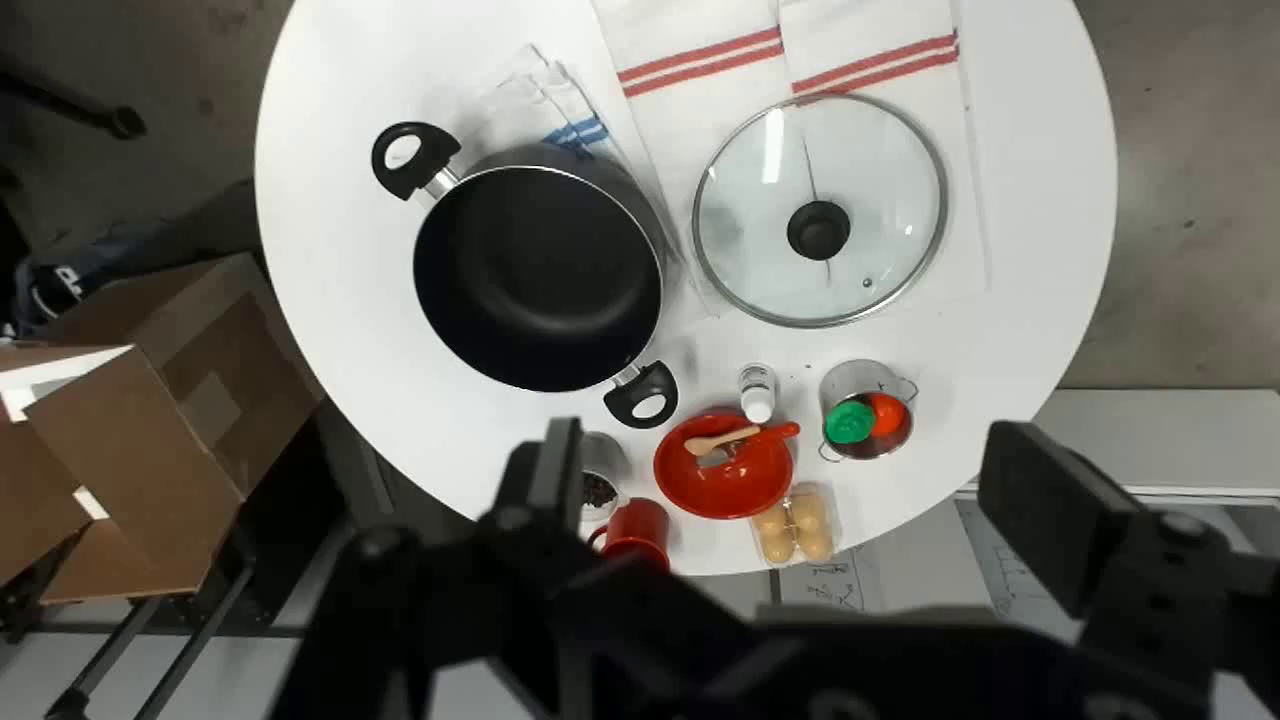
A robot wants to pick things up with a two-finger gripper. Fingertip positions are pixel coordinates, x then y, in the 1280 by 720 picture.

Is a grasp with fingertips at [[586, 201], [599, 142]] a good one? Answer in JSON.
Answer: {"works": true}

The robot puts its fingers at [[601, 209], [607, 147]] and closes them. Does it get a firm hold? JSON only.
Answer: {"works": true}

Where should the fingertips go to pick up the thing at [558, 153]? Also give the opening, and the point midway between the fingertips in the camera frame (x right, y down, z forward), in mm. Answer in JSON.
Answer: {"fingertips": [[585, 197], [591, 143]], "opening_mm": 51, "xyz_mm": [-49, -173, 658]}

